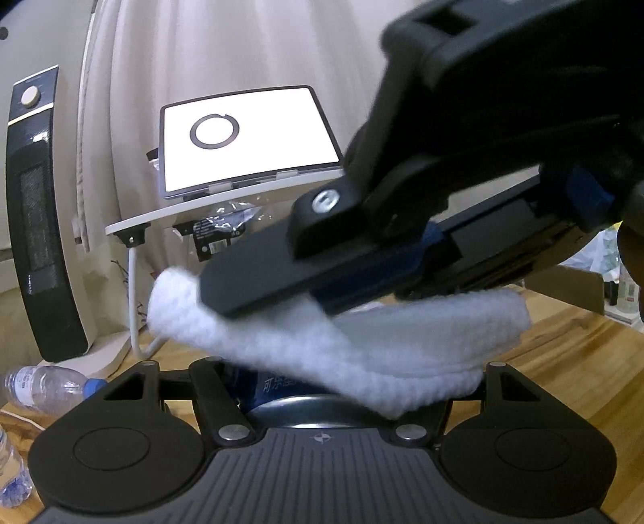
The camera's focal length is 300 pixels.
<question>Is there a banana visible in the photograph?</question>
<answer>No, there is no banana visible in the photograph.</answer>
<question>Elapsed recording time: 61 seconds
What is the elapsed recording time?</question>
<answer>61 seconds</answer>
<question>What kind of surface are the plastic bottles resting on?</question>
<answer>The plastic bottles are resting on a wooden surface.</answer>
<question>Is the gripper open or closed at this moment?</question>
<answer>Closed on a white cloth</answer>
<question>Let me know the depth of the dark packet at (x=219, y=230). (Unit: centimeters) Just the number.</question>
<answer>66.3</answer>
